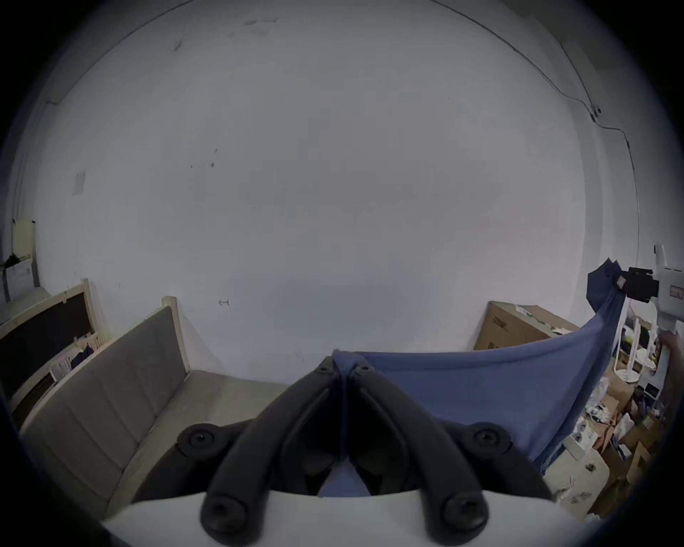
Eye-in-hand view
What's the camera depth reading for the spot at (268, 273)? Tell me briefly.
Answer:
I'd say 0.734 meters.
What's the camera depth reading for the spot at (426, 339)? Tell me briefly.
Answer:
I'd say 0.880 meters.
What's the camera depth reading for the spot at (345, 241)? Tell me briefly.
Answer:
I'd say 0.736 meters.
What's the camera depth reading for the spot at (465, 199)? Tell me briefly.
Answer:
I'd say 0.739 meters.
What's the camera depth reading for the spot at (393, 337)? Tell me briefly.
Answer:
I'd say 0.855 meters.
